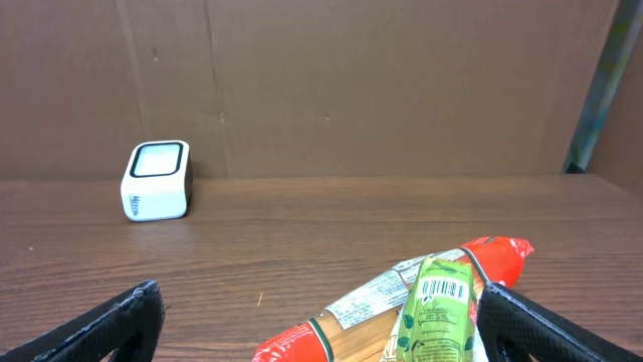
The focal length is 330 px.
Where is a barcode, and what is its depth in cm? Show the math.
Pixel: (436, 287)
Edges: (420, 286), (468, 291)
Size in pixels = sqrt((468 - 420)^2 + (291 - 286)^2) = 48 px
Physical size ≈ 3.4 cm
Depth = focal length * physical size / size in pixels = 330 * 3.4 / 48 = 23.4 cm
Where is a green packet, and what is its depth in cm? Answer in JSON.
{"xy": [436, 331], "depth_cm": 20.8}
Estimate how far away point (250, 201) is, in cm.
55.3
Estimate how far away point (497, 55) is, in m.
0.563
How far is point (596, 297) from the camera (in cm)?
35.2
